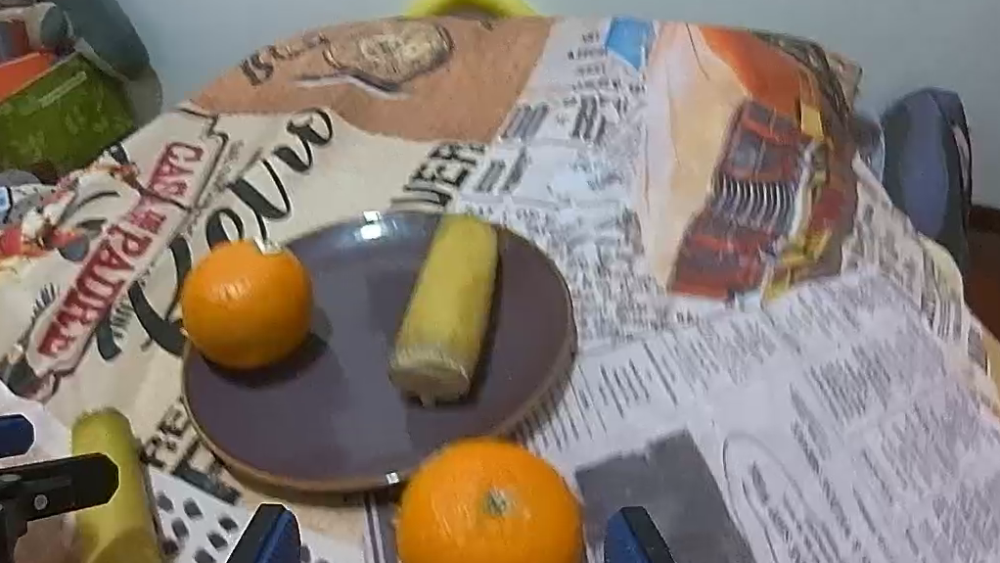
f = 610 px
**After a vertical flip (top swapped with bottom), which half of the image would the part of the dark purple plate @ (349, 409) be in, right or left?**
Left.

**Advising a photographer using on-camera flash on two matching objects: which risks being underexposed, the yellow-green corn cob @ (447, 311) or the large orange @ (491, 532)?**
The yellow-green corn cob.

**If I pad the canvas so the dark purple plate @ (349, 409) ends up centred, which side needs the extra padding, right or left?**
Left.

